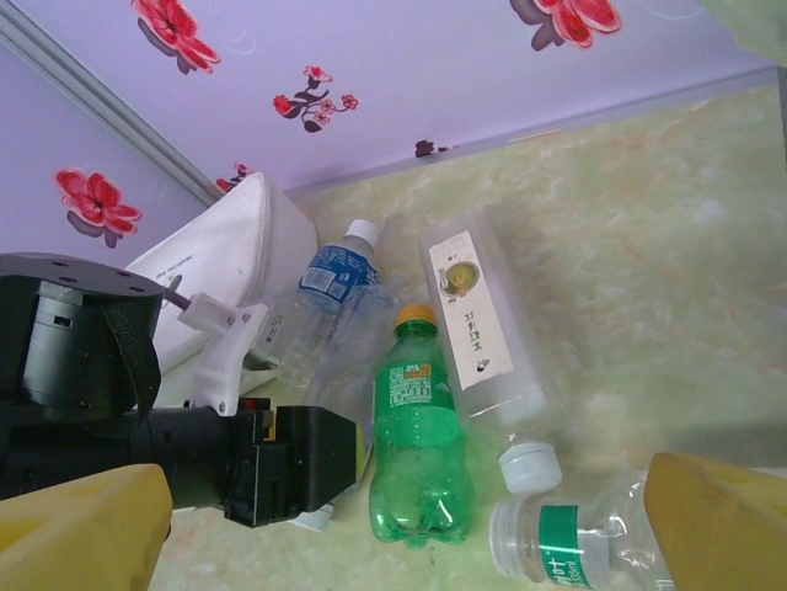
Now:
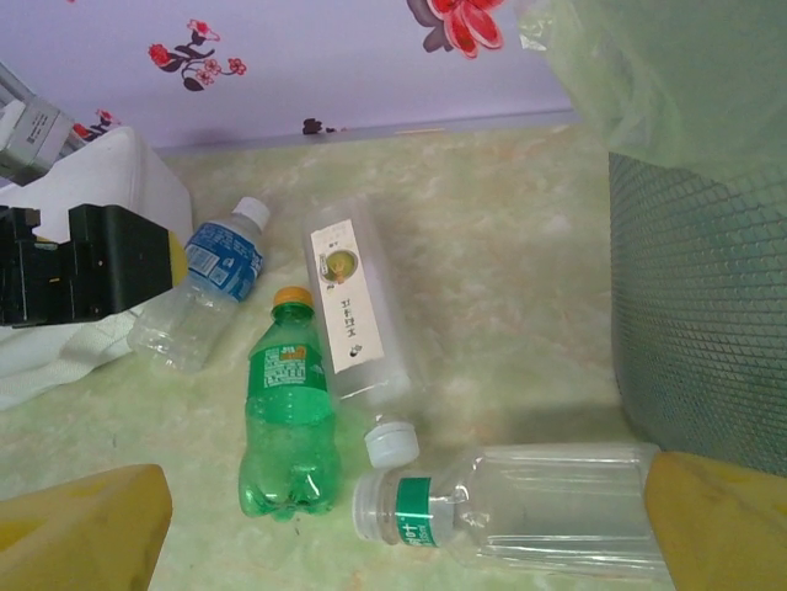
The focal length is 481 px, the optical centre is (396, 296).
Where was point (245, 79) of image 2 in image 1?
[358, 113]
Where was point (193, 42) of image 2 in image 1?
[310, 87]
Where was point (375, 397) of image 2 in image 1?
[507, 414]
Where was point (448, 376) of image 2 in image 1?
[589, 391]
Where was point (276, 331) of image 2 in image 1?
[399, 350]
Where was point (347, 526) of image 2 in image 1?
[485, 558]
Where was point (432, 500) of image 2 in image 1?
[581, 533]
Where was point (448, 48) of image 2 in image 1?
[558, 42]
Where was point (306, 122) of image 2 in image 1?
[418, 145]
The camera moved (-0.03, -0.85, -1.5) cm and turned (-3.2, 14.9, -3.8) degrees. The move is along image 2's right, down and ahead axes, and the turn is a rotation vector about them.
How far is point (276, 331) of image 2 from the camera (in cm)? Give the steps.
Match in image 1: (399, 350)
Lens distortion: small
Without the rotation = (399, 350) rotated by (3.2, -14.9, 3.8) degrees = (269, 320)
Parallax in y = 320 - 331 = -11 px
Pixels from centre = 320 - 296 = 24 px
Depth = (focal length × move down - pixels from centre × move ahead) / parallax = (481 × (-0.85) - 24 × (-1.5)) / (-11) = (-408.85 - (-36)) / (-11) = -372.85 / (-11) = 33.9 cm
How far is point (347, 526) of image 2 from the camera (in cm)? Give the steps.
Match in image 1: (485, 558)
Lens distortion: small
Without the rotation = (485, 558) rotated by (3.2, -14.9, 3.8) degrees = (342, 523)
Parallax in x = 342 - 347 = -5 px, too small to triangulate
Depth by eye ≈ 30.0 cm
